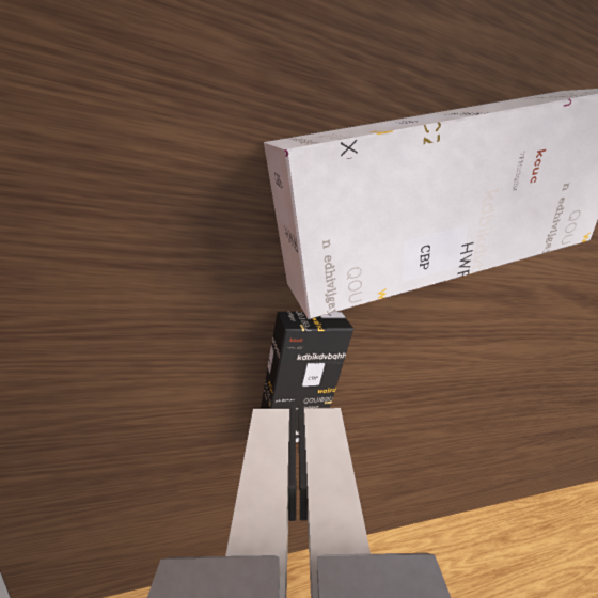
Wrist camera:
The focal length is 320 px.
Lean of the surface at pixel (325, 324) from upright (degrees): 2
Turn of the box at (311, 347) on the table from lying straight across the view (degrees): 79
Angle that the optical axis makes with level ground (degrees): 57
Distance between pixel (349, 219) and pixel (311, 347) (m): 0.074
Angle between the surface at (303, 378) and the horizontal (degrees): 0
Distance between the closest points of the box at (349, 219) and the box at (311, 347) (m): 0.016
